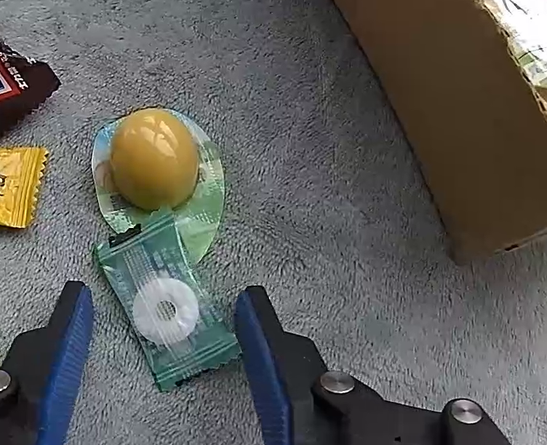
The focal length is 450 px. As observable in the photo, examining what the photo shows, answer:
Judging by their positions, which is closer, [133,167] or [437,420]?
[437,420]

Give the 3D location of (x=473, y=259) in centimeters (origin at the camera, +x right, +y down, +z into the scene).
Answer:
(7.3, 1.4, 15.0)

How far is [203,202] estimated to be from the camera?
13.2 cm

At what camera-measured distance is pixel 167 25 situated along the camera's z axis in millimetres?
148

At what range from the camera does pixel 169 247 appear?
0.120 m

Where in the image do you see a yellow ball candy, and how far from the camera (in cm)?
(153, 158), 11.6 cm

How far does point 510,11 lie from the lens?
13.8 centimetres

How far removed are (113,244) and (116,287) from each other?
1.2 cm

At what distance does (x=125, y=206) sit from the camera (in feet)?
0.409

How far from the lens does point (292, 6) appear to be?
164mm

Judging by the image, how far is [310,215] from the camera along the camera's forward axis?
14.0 cm

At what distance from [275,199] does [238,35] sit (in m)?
0.064

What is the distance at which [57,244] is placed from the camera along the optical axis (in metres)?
0.119

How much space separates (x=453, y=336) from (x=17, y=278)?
140 millimetres

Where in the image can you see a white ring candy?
(166, 309)

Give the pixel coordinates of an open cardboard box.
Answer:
(446, 13)

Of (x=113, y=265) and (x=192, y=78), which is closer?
(x=113, y=265)

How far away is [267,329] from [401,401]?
0.206ft

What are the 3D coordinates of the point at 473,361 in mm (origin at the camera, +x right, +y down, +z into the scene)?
(72, 48, 141)

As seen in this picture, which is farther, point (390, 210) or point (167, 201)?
point (390, 210)
